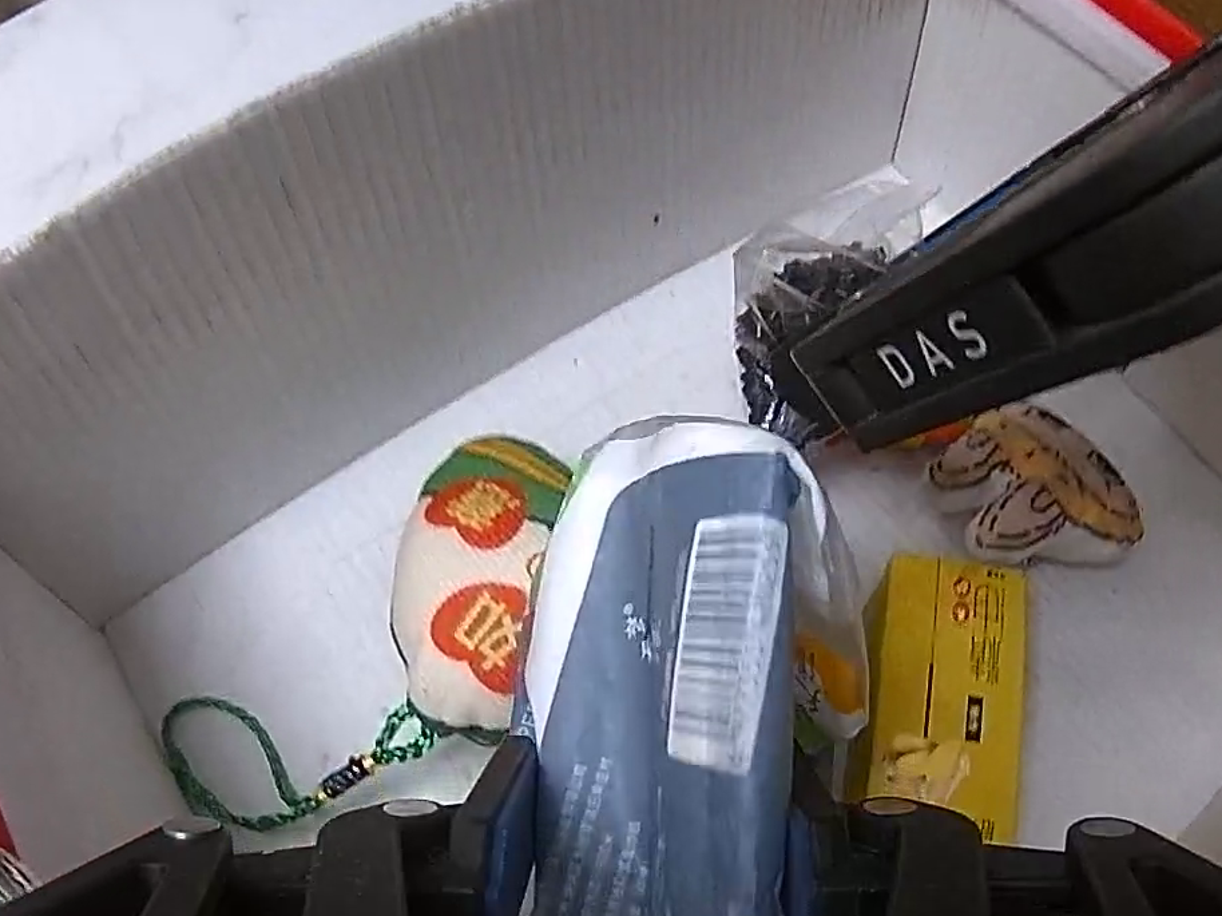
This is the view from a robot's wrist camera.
Which way should the camera pan to bring the yellow carton near column 941, row 623 to the centre of the view, right or left? Answer: right
From which side should air be blown at the yellow carton near column 941, row 623 to move it toward the photo's middle, left or right? Answer: right
